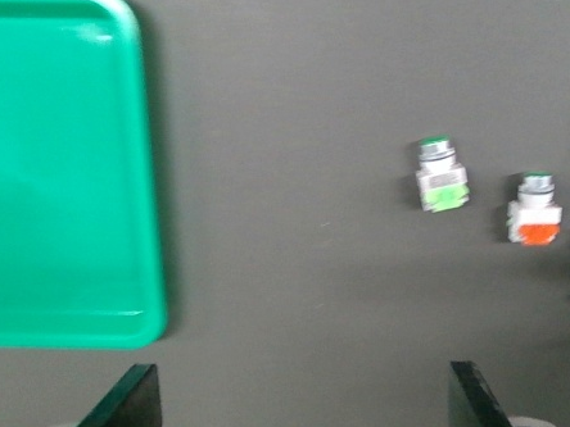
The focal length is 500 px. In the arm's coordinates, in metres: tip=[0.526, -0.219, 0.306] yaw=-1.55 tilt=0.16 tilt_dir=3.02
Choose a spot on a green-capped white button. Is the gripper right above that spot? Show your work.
Green-capped white button: pixel (439, 178)
Where the gripper would land: (333, 191)
Offset right in the image ≈ 0.093 m
Offset up in the image ≈ 0.017 m
Image right, in the arm's axes = (cos(yaw), sin(yaw)) = (cos(-1.55), sin(-1.55)) = (0.021, -1.000)
Image up, in the arm's axes = (-sin(yaw), cos(yaw)) = (1.000, 0.021)
Move = offset right × image right + offset up × image up = 0.093 × (0.021, -1.000) + 0.017 × (1.000, 0.021) = (0.019, -0.093) m
Goal = tip + move = (0.526, -0.219) + (0.019, -0.093) = (0.545, -0.312) m
Distance to move = √(0.019² + (-0.093)²) = 0.095 m
Lined up (within 0.02 m)? 0.095 ≥ 0.02, so no
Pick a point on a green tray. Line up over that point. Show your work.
Green tray: pixel (40, 164)
Where the gripper would land: (333, 191)
Offset right in the image ≈ -0.274 m
Offset up in the image ≈ 0.032 m
Image right, in the arm's axes = (cos(yaw), sin(yaw)) = (cos(-1.55), sin(-1.55)) = (0.021, -1.000)
Image up, in the arm's axes = (-sin(yaw), cos(yaw)) = (1.000, 0.021)
Move = offset right × image right + offset up × image up = -0.274 × (0.021, -1.000) + 0.032 × (1.000, 0.021) = (0.026, 0.275) m
Goal = tip + move = (0.526, -0.219) + (0.026, 0.275) = (0.552, 0.056) m
Distance to move = √(0.026² + 0.275²) = 0.276 m
Already lined up (within 0.02 m)? 0.276 ≥ 0.02, so no
